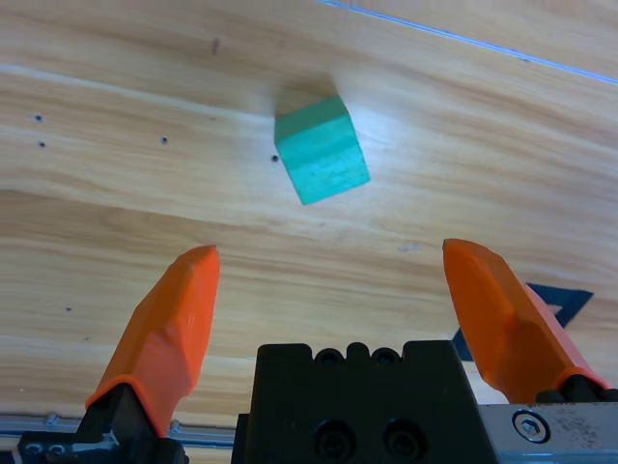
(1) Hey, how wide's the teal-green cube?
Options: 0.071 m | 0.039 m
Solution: 0.039 m
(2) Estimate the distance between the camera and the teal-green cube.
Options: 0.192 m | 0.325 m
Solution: 0.192 m
